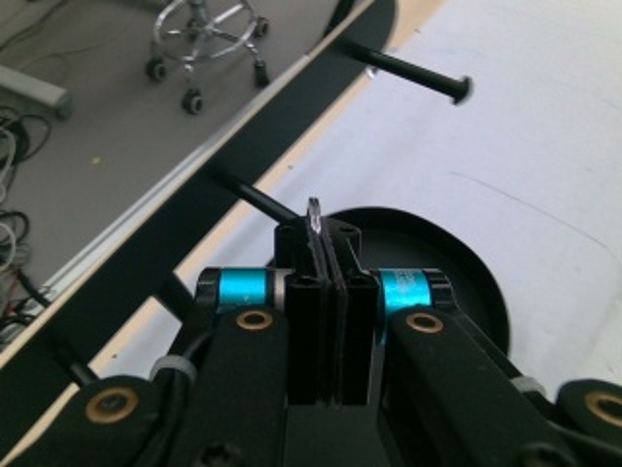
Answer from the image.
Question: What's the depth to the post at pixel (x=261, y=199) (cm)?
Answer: 12.6 cm.

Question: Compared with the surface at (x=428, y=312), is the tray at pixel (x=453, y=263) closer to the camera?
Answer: Nope.

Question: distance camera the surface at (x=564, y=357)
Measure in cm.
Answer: 27.6 cm.

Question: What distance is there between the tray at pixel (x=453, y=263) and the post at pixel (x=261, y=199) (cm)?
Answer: 20.3 cm.

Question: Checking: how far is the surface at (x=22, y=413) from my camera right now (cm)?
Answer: 10.3 cm.

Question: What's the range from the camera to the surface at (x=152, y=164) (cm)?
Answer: 121.1 cm.

